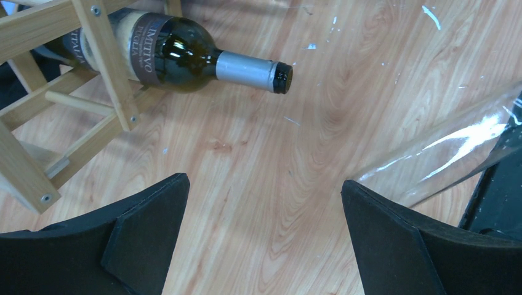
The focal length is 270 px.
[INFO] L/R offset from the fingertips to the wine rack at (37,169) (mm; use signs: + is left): +168
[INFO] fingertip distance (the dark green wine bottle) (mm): 161
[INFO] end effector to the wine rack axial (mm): 28
